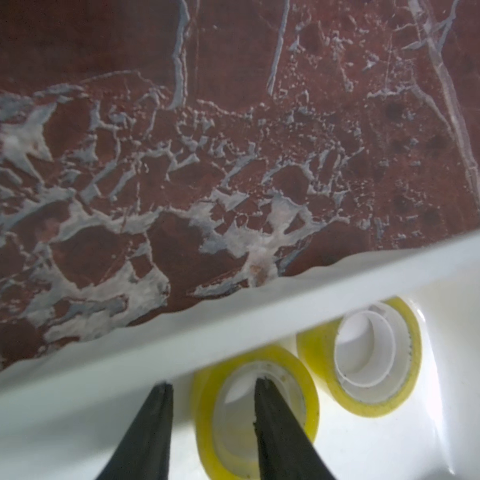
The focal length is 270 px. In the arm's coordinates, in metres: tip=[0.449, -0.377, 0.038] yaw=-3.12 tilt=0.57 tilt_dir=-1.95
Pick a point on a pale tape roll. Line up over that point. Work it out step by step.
Pale tape roll: pixel (223, 384)
Spot straight below the gripper: (213, 391)
Error right in the image: about 0.003 m
Error up in the image: about 0.004 m
Image right, in the arm's axes = (cos(yaw), sin(yaw)) = (cos(-3.12), sin(-3.12)) = (-1.000, -0.022)
Image up, in the arm's axes = (-sin(yaw), cos(yaw)) = (0.022, -1.000)
Move = error right * image right + error up * image up = 0.003 * (-1.000, -0.022) + 0.004 * (0.022, -1.000) = (-0.003, -0.004) m
Target = tip + move = (0.449, -0.377) + (-0.003, -0.004) = (0.446, -0.381) m
Length of the move = sqrt((-0.003)^2 + (-0.004)^2) = 0.005 m
Lined up already (within 0.02 m)? 0.005 < 0.02, so yes
